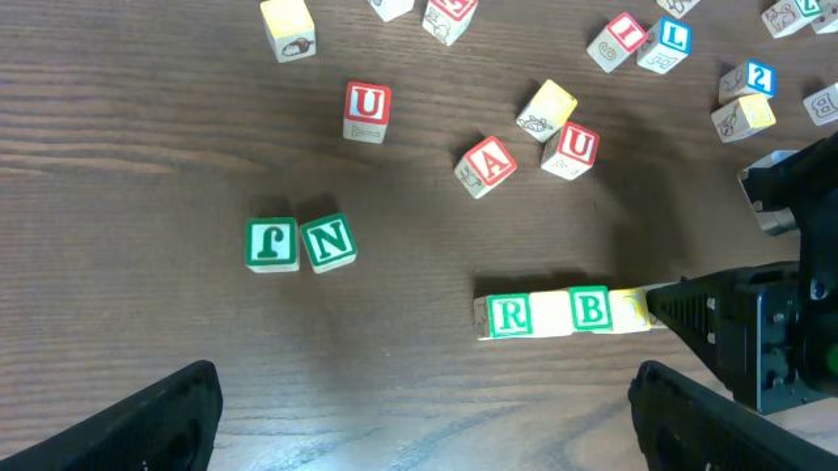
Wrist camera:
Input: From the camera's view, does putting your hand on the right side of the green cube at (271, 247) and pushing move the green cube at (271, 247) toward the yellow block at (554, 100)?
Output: no
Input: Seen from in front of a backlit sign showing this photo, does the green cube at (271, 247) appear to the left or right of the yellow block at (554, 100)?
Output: left
